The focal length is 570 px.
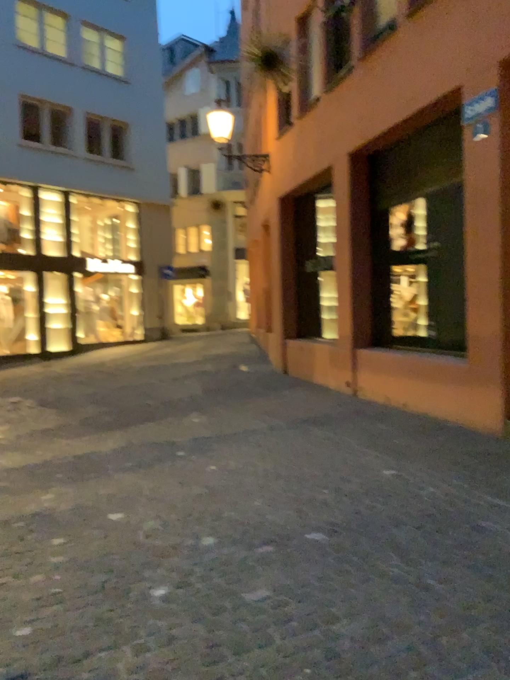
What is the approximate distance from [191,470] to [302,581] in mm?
2181

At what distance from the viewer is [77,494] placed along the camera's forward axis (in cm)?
440

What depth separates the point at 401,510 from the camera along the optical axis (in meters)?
3.47

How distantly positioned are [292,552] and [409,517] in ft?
2.60

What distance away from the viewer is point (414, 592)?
2.51m

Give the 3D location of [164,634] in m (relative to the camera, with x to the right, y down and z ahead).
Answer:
(-0.37, 1.24, 2.34)

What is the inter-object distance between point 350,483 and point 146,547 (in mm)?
1533

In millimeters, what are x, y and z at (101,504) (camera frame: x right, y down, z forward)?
(-1100, 1238, 4090)

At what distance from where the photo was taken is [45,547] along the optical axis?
3355 mm

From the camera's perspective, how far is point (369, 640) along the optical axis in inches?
85.9

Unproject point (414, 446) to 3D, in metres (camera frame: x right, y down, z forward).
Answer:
(1.38, 0.98, 4.90)

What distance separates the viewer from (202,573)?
9.33 ft

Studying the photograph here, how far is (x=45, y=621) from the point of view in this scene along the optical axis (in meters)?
2.53

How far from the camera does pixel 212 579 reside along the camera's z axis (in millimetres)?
2773

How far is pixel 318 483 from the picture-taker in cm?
410
